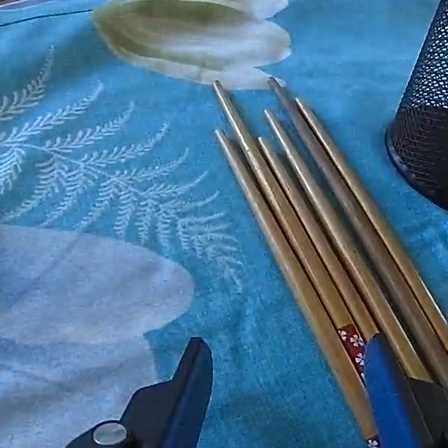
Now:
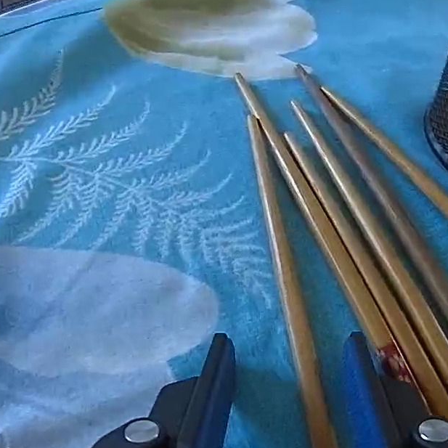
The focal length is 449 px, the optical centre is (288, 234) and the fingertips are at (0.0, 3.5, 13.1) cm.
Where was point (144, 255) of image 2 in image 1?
[125, 239]
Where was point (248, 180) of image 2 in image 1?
[223, 177]
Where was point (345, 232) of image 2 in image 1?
[312, 230]
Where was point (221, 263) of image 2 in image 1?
[196, 250]
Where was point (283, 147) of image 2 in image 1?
[257, 150]
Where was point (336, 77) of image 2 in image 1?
[308, 91]
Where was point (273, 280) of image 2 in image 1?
[244, 267]
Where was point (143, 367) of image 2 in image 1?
[122, 338]
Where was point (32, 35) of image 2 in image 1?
[23, 29]
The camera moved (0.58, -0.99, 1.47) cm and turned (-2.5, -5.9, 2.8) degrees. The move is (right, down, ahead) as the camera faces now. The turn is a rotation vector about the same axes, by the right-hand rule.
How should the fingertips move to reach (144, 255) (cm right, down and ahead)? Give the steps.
In image 1: (125, 239)
Lens distortion: too large to triangulate
Depth by eye ≈ 14.8 cm
Right of the camera ≈ -4.9 cm
Down from the camera ≈ 0.7 cm
Offset = (right, down, depth) − fingertips = (-4.9, 0.7, 14.8) − (0.0, 3.5, 13.1) = (-4.9, -2.8, 1.7) cm
Between the fingers? no
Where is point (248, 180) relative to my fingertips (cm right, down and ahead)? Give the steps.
In image 1: (223, 177)
Lens distortion: small
Corrected for the turn = (223, 177) rotated by (2.5, 5.9, -2.8) degrees = (266, 160)
Disparity in y = 160 − 180 = -20 px
Pixels from centre = 160 − 234 = -74 px
Depth = (focal length × move down − pixels from centre × move ahead) / disparity = (449 × (-0.99) − (-74) × 1.47) / (-20) = (-444.51 − (-108.78)) / (-20) = -335.73 / (-20) = 16.8 cm
Right of the camera = (x − centre x) × depth / focal length = (248 − 288) × 16.8 / 449 = -1.5 cm
Down from the camera = (y − centre y) × depth / focal length = (180 − 234) × 16.8 / 449 = -2.0 cm
Offset = (right, down, depth) − fingertips = (-1.5, -2.0, 16.8) − (0.0, 3.5, 13.1) = (-1.5, -5.5, 3.7) cm
Between the fingers? no
